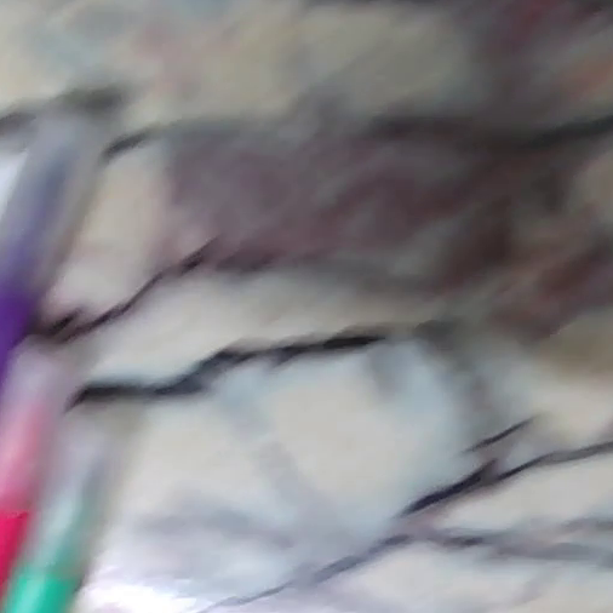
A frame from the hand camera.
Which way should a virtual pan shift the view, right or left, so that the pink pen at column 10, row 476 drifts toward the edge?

Right.

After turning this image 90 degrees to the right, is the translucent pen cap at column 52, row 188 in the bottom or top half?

Top.

